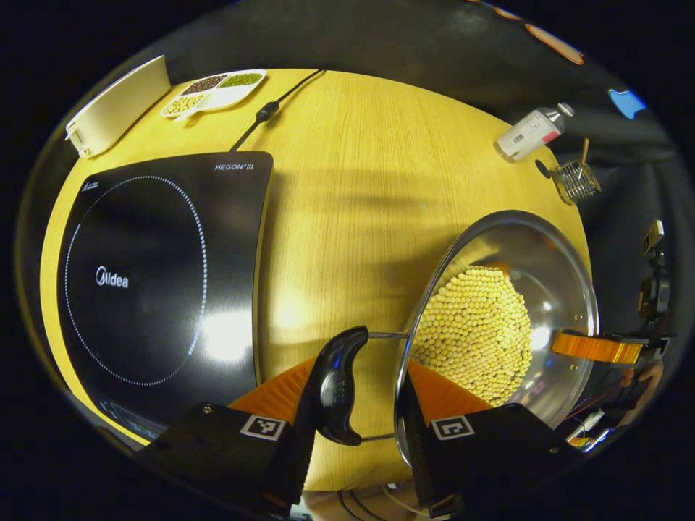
What's the range from the camera to the wooden worktop at pixel column 360, row 188? Don't use digits.
Answer: twenty-three centimetres
What is the depth value of the steel pot at pixel column 512, row 303? Don't use digits.
Answer: nineteen centimetres
I'm trying to figure out if the spot at column 318, row 423 or the spot at column 483, row 341 is closer to the camera. Which?
Answer: the spot at column 318, row 423
In terms of depth, which comes first from the camera: the spot at column 232, row 234 or the spot at column 529, row 190?
Answer: the spot at column 232, row 234
Is the spot at column 227, row 346 or is the spot at column 385, row 277 the farther one from the camera?
Answer: the spot at column 385, row 277
Checking: how far is the spot at column 232, row 229 from my camera right now? Don't use digits.
Answer: fifteen centimetres
